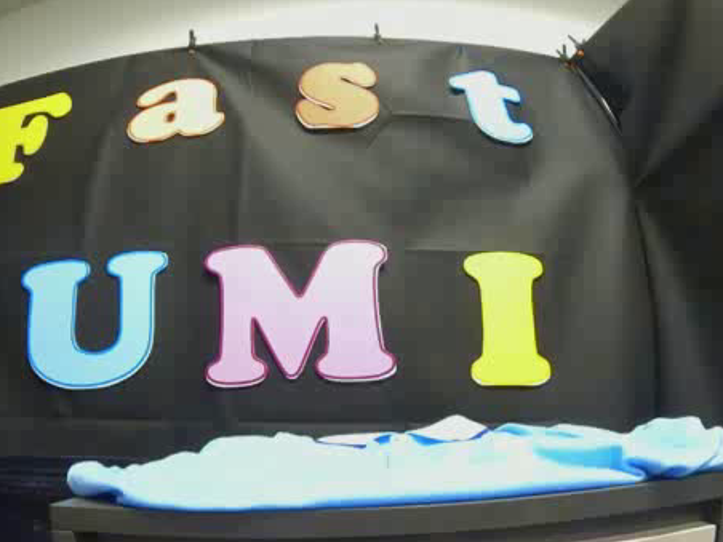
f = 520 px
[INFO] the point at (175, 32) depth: 51.3 inches
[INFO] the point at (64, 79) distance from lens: 47.6 inches
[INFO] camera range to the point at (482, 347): 38.8 inches
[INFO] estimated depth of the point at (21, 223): 40.4 inches
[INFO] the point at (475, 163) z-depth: 45.8 inches
